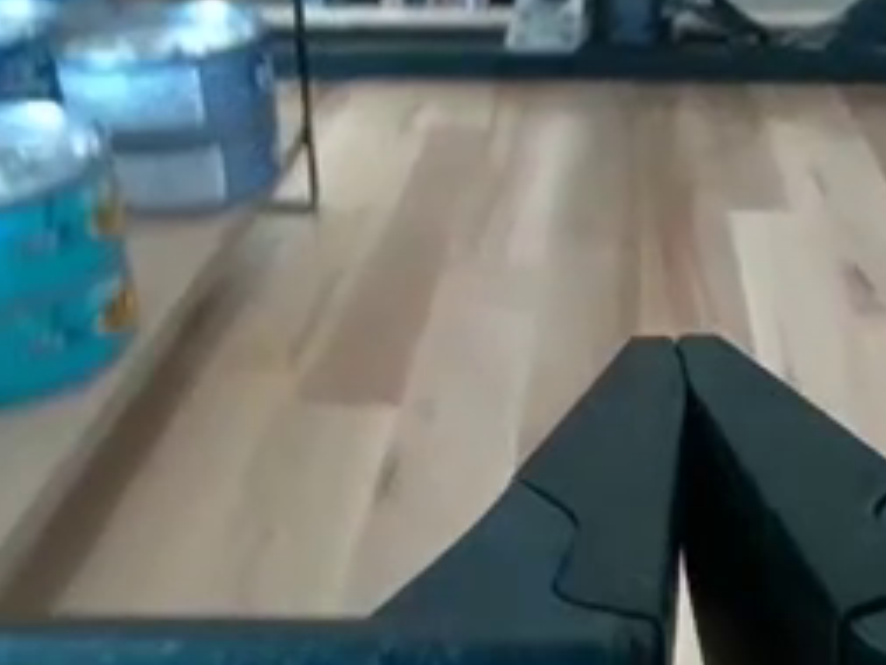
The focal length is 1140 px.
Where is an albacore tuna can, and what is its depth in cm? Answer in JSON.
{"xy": [166, 75], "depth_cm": 43.4}
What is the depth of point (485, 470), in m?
0.375
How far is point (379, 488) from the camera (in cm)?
36.7
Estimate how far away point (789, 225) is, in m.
0.547
